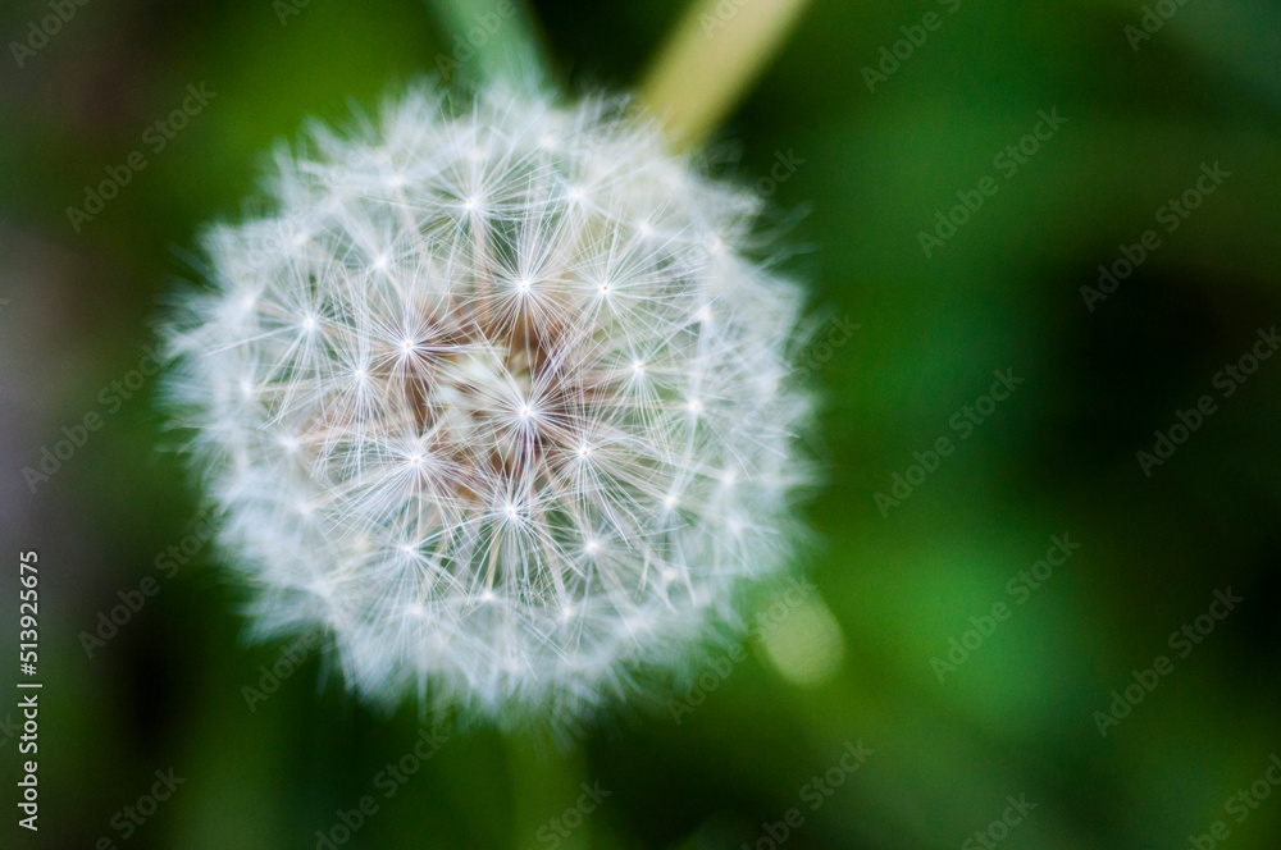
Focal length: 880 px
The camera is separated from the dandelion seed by six centimetres.
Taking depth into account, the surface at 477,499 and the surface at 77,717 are five centimetres apart.
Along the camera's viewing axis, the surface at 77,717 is eight centimetres out.
